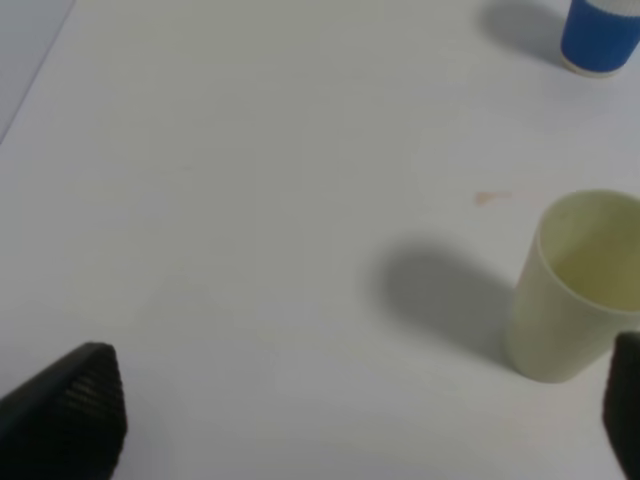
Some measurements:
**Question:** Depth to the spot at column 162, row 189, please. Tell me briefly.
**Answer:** Roughly 447 mm from the viewpoint.

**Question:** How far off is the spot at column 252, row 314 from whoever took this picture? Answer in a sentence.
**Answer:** The depth is 378 mm.

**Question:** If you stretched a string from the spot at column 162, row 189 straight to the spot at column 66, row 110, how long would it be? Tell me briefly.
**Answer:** Around 129 mm, point to point.

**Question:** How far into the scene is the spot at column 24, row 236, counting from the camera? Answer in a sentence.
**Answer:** The camera is 418 mm from the spot at column 24, row 236.

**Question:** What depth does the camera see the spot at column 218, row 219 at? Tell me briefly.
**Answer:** About 429 mm from the camera.

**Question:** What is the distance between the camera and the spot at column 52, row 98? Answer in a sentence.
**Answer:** I'd estimate 514 mm.

